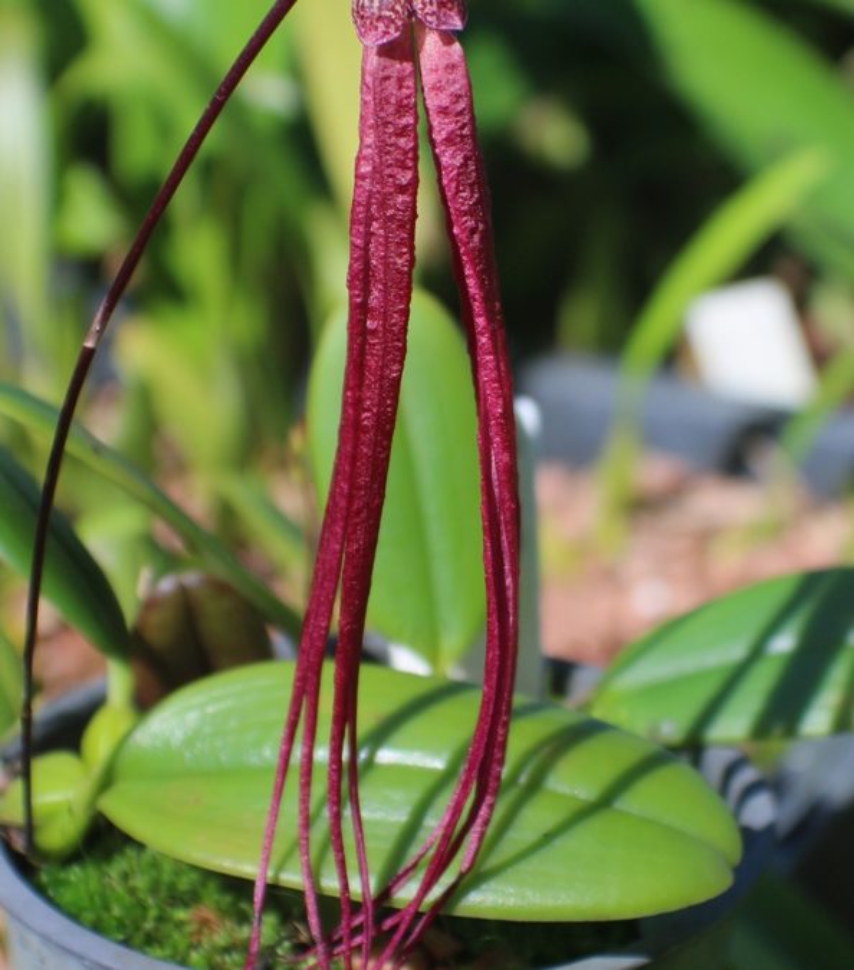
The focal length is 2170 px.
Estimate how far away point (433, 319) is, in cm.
38.2
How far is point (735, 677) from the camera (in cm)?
35.9
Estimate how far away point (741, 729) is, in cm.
35.1
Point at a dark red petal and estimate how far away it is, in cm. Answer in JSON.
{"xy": [492, 464], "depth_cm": 30.0}
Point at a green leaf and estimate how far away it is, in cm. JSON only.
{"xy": [410, 766], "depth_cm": 32.7}
